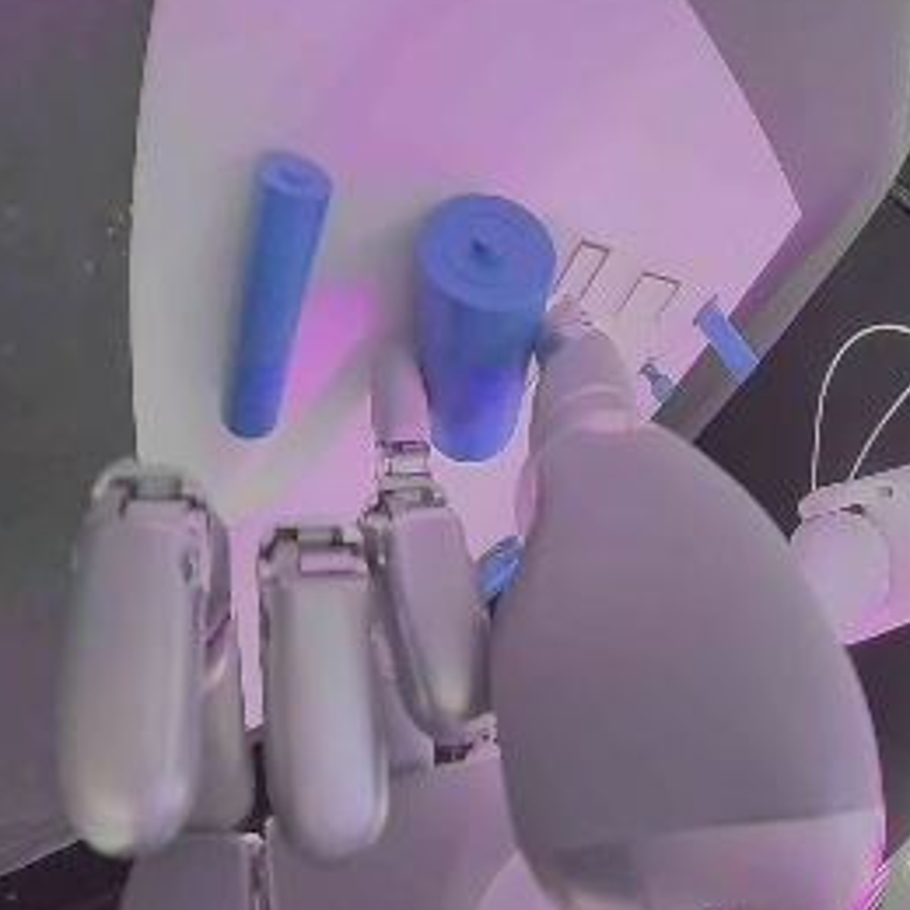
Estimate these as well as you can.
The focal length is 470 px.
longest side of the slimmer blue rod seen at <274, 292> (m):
0.05
